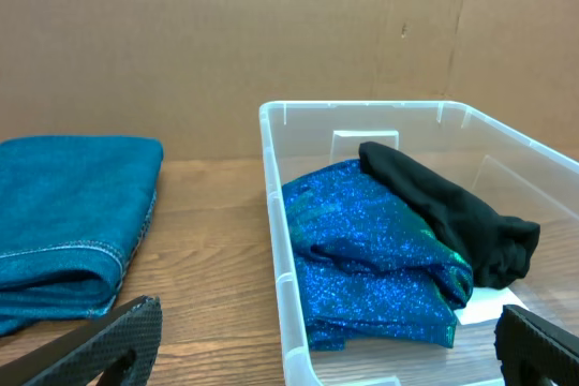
<question>What's the left-right separation from the fingertips to the denim at pixel 70,186? (in metres)</question>
<answer>left by 0.286 m</answer>
<question>Which way should the end effector shift to line up with the black garment at pixel 493,239, left or right?</question>
<answer>right</answer>
<question>distance camera the black garment at pixel 493,239
(in metres)</question>
<answer>~0.305 m</answer>
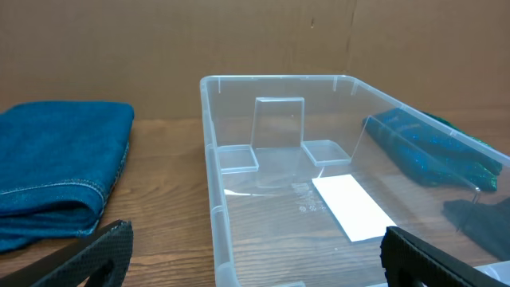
<question>What's the left-right separation from the fingertips to the denim at pixel 64,138? (in metres)</question>
<answer>left by 0.287 m</answer>
<question>Which way should the end effector shift to line up with the white label, left or right?</question>
<answer>right</answer>
<question>distance camera the denim at pixel 64,138
(in metres)</question>
<answer>~0.384 m</answer>
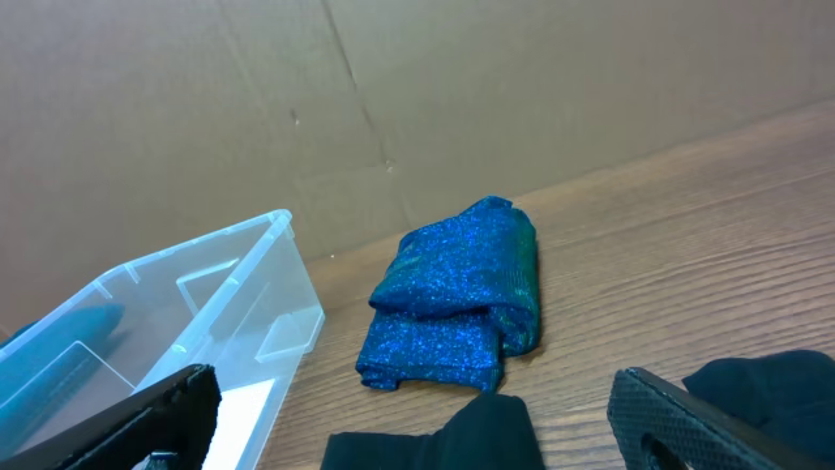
<question>What's the left-right separation from the fingertips to the black cloth at pixel 773,391? (in metres)</question>
<answer>right by 0.207 m</answer>
<question>Which way should the end effector shift to line up with the black garment at pixel 485,441, left or right?</question>
<answer>right</answer>
<question>distance camera the container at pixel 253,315
(in metres)</question>
<answer>~0.379 m</answer>
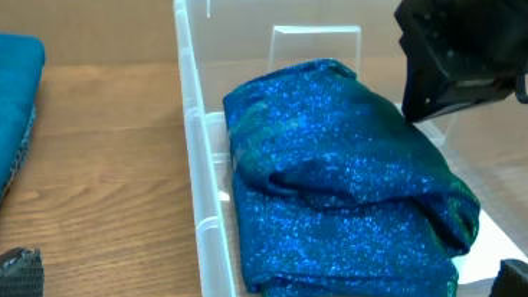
<question>What's the left-right separation from the fingertips to the towel at pixel 357,211? (in metres)</question>
<answer>right by 0.058 m</answer>
<question>distance camera the towel at pixel 357,211
(in metres)</question>
<answer>~0.293 m</answer>
